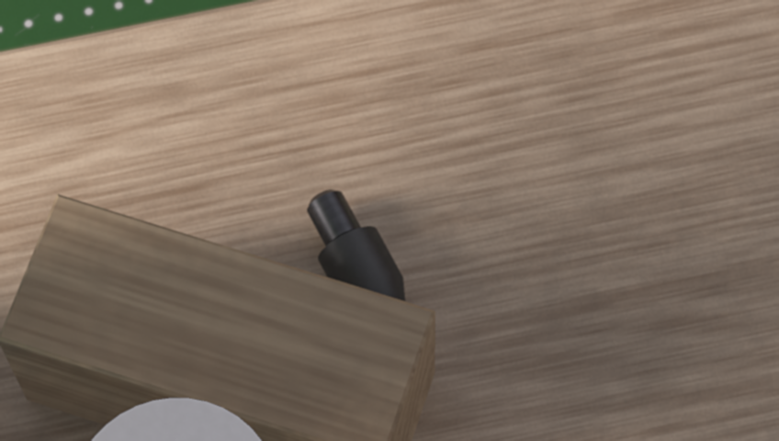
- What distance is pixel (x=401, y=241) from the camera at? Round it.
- Pixel (x=401, y=241) has a depth from the camera of 63 centimeters.
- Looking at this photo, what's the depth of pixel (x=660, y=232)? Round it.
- Pixel (x=660, y=232) lies at roughly 63 centimeters from the camera.
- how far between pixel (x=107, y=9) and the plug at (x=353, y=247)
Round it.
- Measured in 3D, the distance from pixel (x=107, y=9) to the plug at (x=353, y=247) is 88 centimeters.
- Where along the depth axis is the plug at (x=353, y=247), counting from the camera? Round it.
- Measured from the camera, the plug at (x=353, y=247) is 61 centimeters away.
